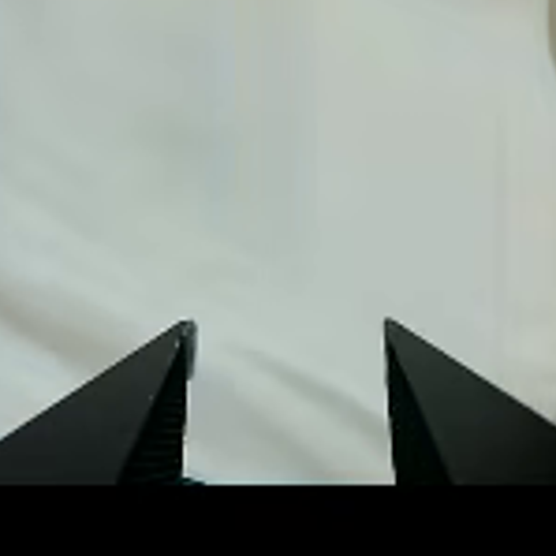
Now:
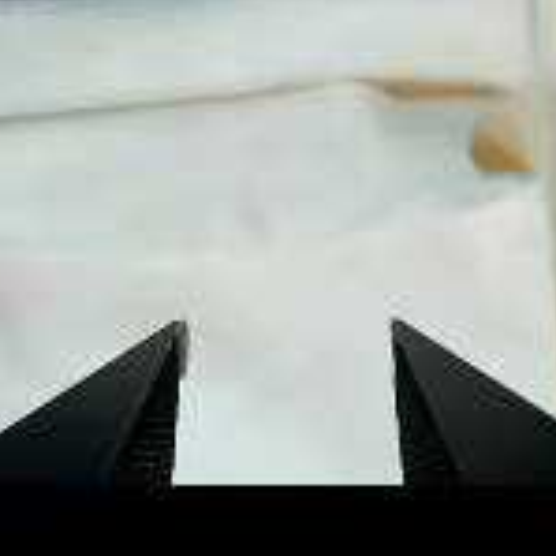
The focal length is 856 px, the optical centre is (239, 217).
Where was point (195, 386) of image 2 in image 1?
[149, 218]
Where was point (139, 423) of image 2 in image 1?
on the gripper
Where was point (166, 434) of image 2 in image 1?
on the gripper
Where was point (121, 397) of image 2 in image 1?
on the gripper
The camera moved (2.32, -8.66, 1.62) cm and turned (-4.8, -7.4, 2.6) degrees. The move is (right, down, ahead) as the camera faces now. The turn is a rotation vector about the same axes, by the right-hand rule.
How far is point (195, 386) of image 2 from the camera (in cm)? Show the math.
Same point in image 1: (149, 218)
Lens distortion: small
Without the rotation = (149, 218) rotated by (4.8, 7.4, -2.6) degrees = (258, 148)
Parallax in y = 148 - 386 = -238 px
Pixels from centre = 148 - 217 = -69 px
Depth = (focal length * move down - pixels from centre * move ahead) / parallax = (856 * (-8.66) - (-69) * 1.62) / (-238) = (-7412.96 - (-111.78)) / (-238) = -7301.18 / (-238) = 30.7 cm
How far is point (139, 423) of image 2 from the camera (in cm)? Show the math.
Same point in image 1: it moves with the camera, so can't triangulate
Depth by eye: about 12.9 cm
